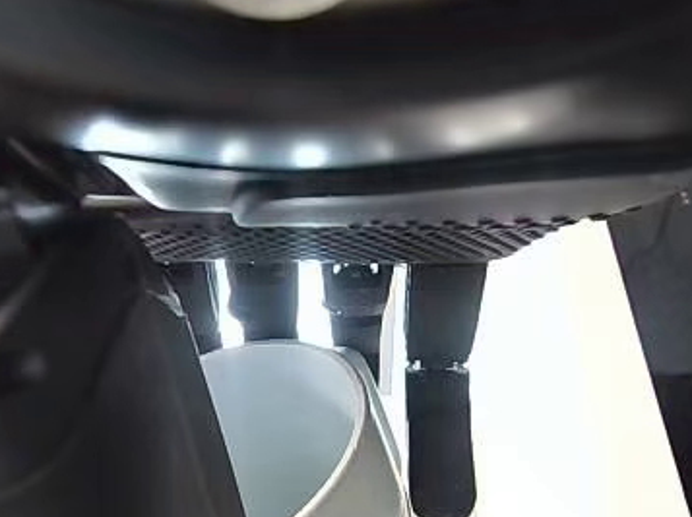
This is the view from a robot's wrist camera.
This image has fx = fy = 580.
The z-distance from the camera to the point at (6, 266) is 50 mm.
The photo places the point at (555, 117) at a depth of 55 mm.
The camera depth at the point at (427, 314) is 144 mm.
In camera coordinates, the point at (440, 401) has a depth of 146 mm.
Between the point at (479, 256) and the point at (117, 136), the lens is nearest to the point at (117, 136).
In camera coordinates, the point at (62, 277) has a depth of 51 mm.
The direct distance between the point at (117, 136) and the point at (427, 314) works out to 103 mm.
